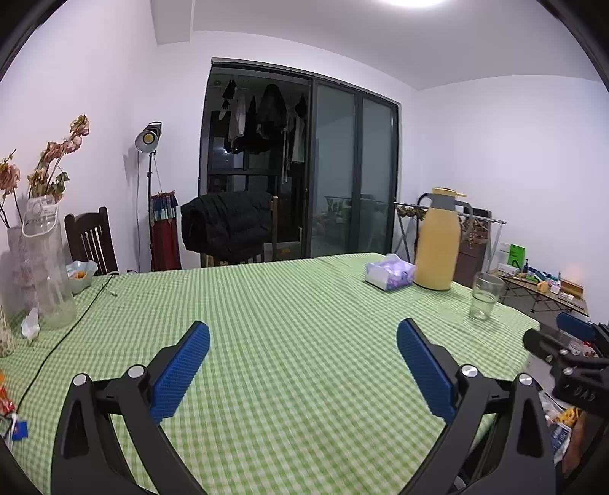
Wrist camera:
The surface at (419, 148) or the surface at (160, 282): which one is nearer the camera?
the surface at (160, 282)

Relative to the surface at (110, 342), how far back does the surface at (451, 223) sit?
around 0.28 m

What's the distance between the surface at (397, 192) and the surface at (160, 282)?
around 2.84 m

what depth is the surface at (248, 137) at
around 3.01 m

